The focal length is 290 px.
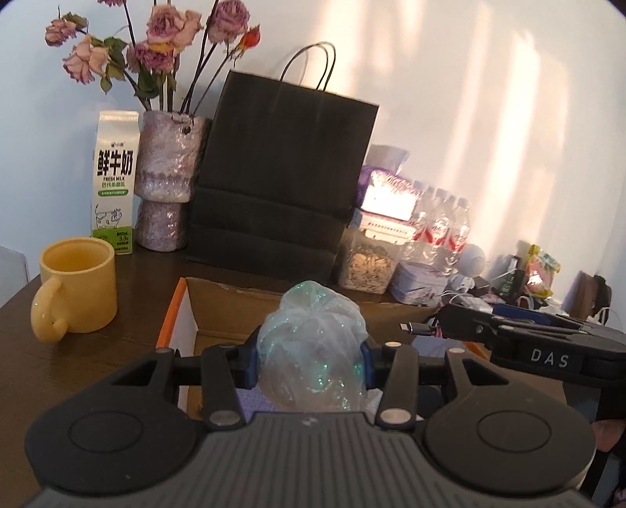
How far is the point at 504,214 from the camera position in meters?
0.66

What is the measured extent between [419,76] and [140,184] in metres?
0.59

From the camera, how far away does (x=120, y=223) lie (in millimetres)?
397

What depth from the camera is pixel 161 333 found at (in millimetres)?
198

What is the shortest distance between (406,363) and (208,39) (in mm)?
442

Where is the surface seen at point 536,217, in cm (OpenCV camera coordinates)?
(67.5, -12.9, 67.9)

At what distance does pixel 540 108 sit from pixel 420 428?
0.92 metres

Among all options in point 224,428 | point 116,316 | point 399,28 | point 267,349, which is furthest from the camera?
point 399,28

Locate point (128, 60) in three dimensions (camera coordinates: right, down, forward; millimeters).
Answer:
(-313, -342, 336)

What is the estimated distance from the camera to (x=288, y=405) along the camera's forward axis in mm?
112

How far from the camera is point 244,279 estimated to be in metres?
0.47

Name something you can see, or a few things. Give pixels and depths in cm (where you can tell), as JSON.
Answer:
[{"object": "yellow mug", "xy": [76, 291], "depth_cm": 22.1}, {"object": "black paper bag", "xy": [278, 188], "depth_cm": 45.8}, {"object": "milk carton", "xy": [116, 180], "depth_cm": 36.4}, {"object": "open cardboard box", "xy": [184, 313], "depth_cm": 25.8}, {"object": "crumpled clear plastic bag", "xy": [313, 348]}]

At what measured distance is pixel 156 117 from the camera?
0.37 meters

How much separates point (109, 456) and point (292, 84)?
19.26 inches

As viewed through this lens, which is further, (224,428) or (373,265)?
(373,265)

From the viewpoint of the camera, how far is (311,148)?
0.44m

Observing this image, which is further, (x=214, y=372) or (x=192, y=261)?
(x=192, y=261)

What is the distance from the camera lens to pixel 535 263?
69.7 cm
